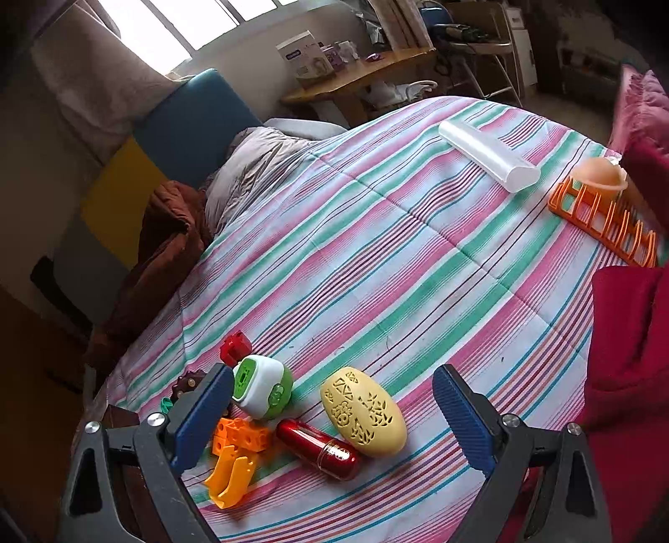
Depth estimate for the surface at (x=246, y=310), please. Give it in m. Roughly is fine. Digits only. 0.29
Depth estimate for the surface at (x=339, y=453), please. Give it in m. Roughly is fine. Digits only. 0.14
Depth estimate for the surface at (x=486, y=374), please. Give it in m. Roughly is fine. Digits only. 0.15
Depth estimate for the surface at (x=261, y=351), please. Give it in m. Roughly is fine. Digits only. 0.25
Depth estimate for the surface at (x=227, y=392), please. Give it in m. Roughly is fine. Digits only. 0.10
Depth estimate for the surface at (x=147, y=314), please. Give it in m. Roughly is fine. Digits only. 0.39
